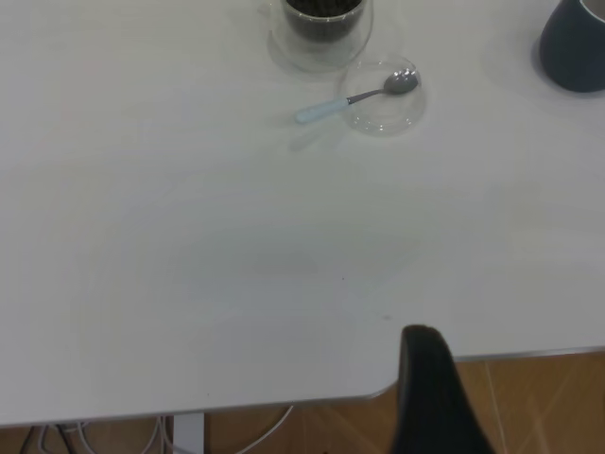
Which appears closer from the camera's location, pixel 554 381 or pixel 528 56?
pixel 528 56

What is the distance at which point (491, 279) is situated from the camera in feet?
1.627

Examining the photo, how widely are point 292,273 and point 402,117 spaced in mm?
189

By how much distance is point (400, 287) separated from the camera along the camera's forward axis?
492 millimetres

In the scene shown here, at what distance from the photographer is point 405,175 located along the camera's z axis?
0.536 m

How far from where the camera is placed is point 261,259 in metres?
0.502

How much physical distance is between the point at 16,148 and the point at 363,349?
368mm

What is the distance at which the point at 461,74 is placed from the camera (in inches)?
22.79

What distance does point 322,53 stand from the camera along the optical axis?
56.5 centimetres

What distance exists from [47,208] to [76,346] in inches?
5.18

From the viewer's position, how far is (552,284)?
49.4 cm

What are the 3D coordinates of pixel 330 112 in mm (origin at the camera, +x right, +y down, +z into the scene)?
(21, -118, 561)

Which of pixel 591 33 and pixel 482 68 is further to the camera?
pixel 482 68

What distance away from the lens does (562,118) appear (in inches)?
21.90

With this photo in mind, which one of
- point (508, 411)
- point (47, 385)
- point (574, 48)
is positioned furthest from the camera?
point (508, 411)

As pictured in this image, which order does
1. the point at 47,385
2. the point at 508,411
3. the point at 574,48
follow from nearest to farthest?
the point at 47,385, the point at 574,48, the point at 508,411

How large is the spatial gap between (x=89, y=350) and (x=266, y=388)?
145 millimetres

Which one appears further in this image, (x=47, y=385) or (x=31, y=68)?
(x=31, y=68)

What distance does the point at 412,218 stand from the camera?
0.519 meters

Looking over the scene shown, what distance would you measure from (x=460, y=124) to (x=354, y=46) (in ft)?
0.421

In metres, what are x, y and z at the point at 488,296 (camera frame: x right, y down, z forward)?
(0.151, 0.053, 0.490)

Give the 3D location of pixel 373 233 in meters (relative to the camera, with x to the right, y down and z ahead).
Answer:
(0.057, 0.000, 0.513)

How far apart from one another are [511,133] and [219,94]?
28.4 centimetres
